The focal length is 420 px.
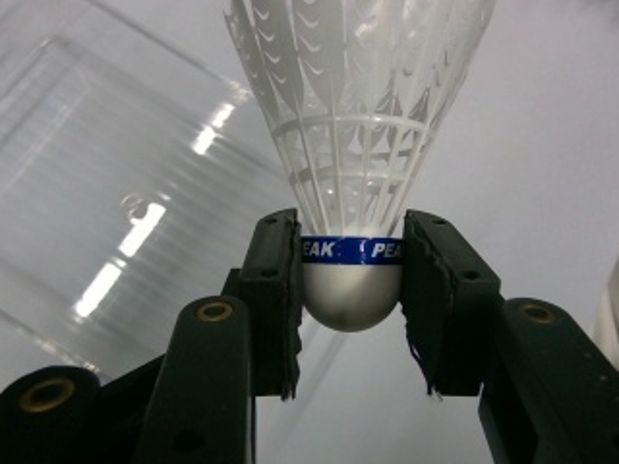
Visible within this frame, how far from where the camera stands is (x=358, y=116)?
0.084m

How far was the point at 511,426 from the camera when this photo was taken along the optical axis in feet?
0.219

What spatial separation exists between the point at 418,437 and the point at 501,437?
0.741 feet

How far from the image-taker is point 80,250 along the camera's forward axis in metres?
0.268

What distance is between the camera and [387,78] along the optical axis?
81mm

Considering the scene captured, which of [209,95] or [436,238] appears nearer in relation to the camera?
[436,238]

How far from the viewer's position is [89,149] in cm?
28.2

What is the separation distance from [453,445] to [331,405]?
8.4cm

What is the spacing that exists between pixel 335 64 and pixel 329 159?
18 millimetres

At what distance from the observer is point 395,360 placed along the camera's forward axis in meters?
0.277

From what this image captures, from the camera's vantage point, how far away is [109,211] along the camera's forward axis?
10.84 inches

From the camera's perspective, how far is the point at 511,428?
6.7 cm

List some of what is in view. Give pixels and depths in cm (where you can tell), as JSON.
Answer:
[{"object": "clear plastic tray", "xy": [47, 174]}, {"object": "shuttlecock", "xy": [356, 124], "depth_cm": 8.4}]

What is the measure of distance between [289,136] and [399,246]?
0.035 meters

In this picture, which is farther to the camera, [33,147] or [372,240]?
[33,147]

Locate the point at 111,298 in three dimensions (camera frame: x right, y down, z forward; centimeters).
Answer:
(-12.5, 4.2, 26.4)

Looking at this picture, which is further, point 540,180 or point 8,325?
point 540,180

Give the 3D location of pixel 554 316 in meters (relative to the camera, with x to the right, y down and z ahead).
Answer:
(0.042, 0.014, 0.071)
